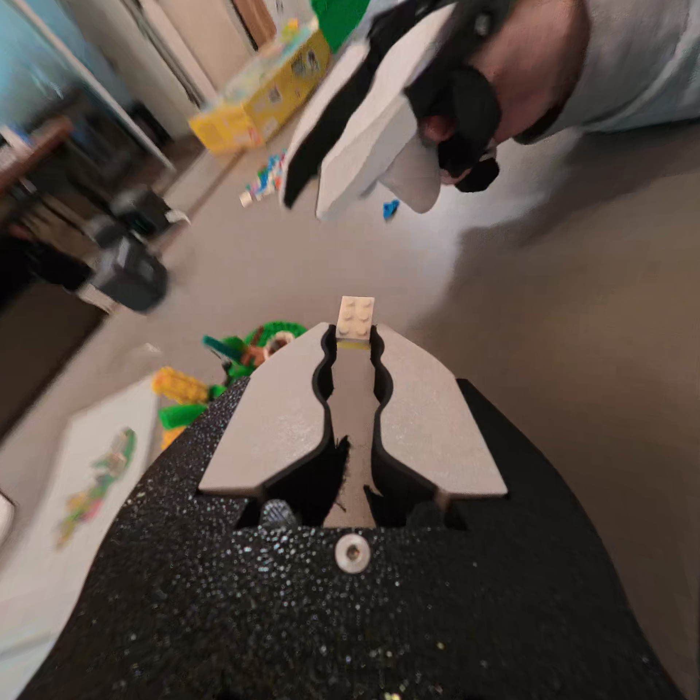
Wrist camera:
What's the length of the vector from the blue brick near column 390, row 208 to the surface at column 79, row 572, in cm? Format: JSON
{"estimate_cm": 36.8}
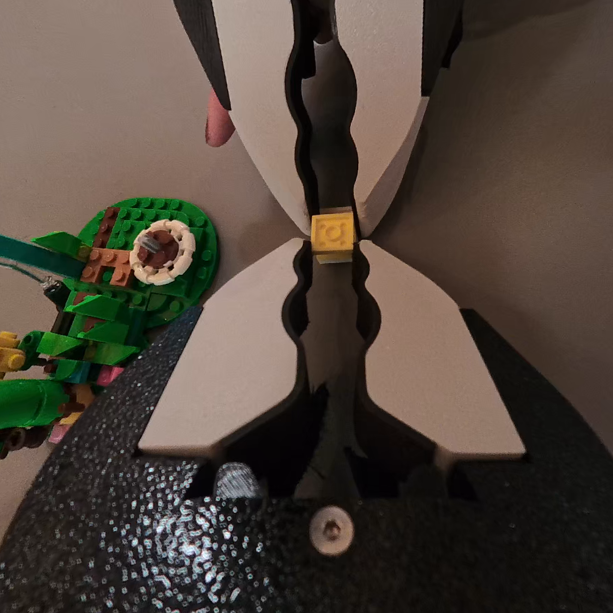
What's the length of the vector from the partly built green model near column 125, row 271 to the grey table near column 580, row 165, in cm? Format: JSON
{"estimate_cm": 19.3}
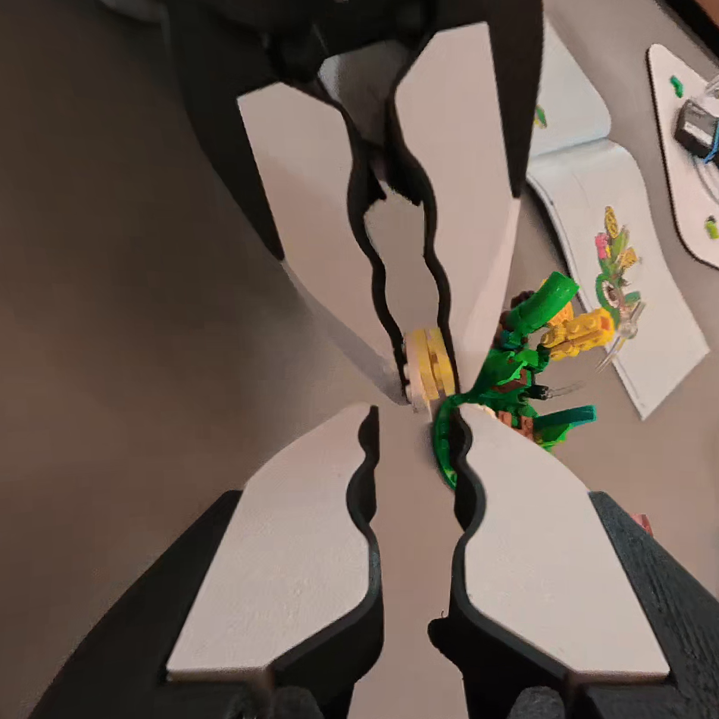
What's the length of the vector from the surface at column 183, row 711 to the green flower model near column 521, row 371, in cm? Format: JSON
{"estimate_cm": 20.3}
